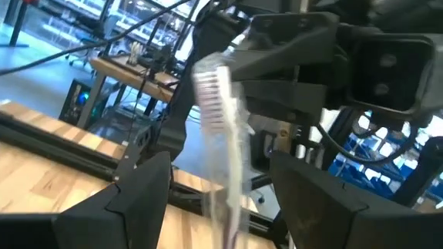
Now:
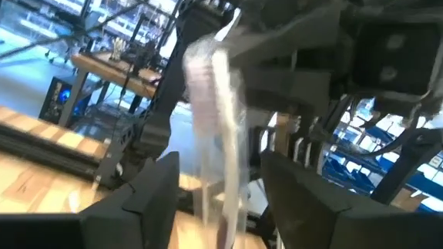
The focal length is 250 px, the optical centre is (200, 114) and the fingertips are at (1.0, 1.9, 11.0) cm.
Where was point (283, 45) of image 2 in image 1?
[282, 61]
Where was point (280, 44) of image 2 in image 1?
[279, 60]
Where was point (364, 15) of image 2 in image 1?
[361, 36]
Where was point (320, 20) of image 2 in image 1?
[318, 40]
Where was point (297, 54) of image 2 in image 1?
[299, 68]
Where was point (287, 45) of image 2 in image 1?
[286, 61]
